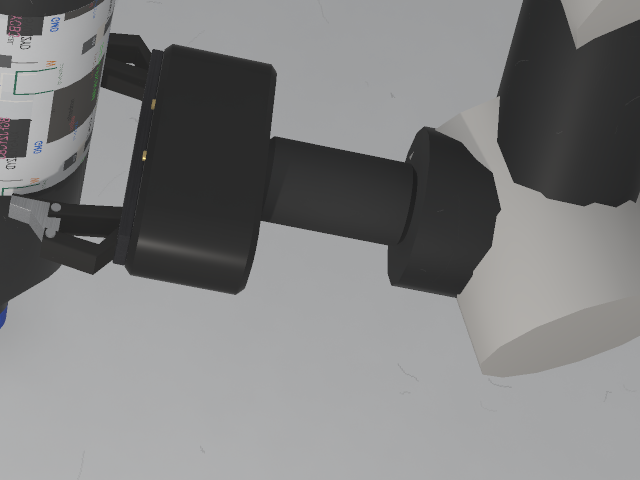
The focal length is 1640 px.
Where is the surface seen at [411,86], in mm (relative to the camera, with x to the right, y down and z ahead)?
(56, -93, 999)

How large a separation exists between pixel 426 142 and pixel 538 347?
11.4 centimetres

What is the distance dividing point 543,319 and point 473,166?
3.22 inches

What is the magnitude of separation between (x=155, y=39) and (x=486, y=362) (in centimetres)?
32.4

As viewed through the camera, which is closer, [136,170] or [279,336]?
[136,170]

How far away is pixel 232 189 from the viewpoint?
0.765 m

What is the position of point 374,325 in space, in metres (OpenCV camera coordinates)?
(0.031, 0.049, 0.942)

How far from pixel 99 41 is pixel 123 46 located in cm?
11.3

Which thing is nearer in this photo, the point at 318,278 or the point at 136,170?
the point at 136,170

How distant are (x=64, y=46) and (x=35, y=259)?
0.150m

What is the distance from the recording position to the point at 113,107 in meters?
0.978

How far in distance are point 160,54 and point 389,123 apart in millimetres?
204

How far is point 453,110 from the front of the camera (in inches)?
39.19

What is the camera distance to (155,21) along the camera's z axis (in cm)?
100.1

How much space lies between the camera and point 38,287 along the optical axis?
36.78 inches

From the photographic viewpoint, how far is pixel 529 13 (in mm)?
767

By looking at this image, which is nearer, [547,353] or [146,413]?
[547,353]

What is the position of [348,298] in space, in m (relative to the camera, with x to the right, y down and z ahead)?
(0.016, 0.034, 0.947)

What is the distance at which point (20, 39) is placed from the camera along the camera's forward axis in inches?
26.95

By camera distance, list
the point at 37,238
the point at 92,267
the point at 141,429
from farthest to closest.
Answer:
the point at 141,429
the point at 37,238
the point at 92,267

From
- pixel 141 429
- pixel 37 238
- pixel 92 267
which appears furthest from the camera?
pixel 141 429

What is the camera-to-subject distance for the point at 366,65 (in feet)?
3.286

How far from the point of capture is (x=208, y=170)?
2.522 ft
